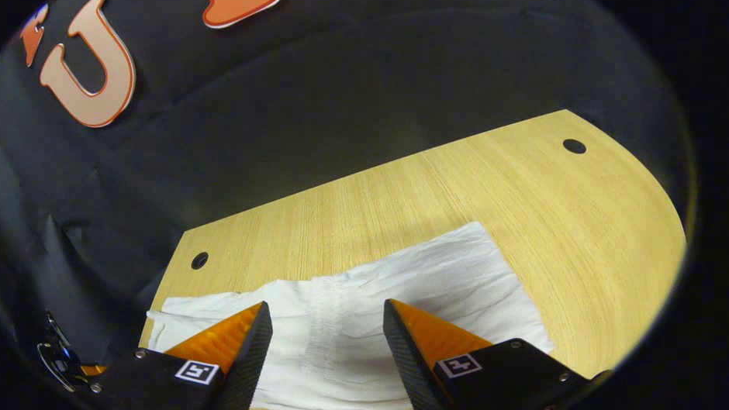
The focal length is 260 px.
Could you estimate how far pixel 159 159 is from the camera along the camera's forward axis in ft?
1.193

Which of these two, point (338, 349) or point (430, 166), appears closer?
point (338, 349)

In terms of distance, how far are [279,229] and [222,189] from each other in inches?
6.49

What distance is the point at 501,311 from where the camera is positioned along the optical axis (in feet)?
0.660

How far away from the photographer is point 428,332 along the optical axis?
104mm

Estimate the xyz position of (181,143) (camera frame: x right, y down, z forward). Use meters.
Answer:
(-0.331, -0.130, 0.353)

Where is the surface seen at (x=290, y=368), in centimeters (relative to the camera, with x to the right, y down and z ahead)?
(-7.3, 21.6, 21.9)

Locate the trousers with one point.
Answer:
(364, 309)

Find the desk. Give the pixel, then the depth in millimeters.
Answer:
[441,177], 435 millimeters

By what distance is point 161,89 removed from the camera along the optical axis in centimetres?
25.4

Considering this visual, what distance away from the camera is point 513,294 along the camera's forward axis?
221 millimetres

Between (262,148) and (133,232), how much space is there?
0.524 m

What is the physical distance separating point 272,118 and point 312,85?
0.299ft

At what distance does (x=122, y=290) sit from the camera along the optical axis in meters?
0.482

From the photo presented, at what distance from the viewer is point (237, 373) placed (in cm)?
6.7

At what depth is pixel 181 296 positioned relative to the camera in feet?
1.312

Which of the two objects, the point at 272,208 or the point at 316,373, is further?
the point at 272,208

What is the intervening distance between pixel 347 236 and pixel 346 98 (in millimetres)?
256

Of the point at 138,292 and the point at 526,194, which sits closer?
the point at 526,194
